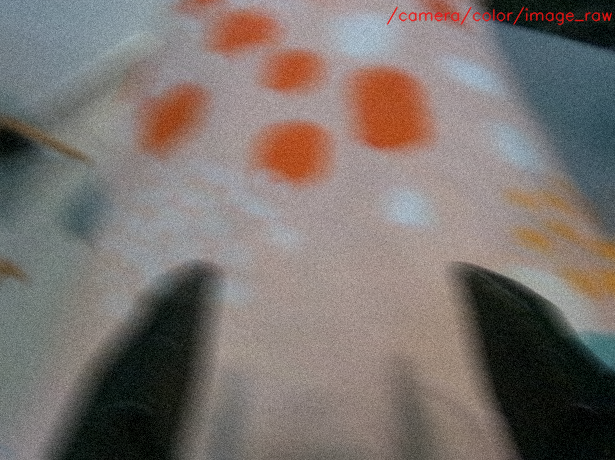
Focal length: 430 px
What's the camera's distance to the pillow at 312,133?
239 mm
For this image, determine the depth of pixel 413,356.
182 mm
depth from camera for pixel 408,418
179 mm
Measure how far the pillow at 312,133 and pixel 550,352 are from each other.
184 mm
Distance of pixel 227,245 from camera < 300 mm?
yes
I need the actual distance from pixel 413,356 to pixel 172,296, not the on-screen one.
124 mm
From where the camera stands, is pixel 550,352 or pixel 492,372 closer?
pixel 550,352
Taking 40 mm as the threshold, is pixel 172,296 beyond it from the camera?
yes
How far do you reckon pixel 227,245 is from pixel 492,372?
144 mm
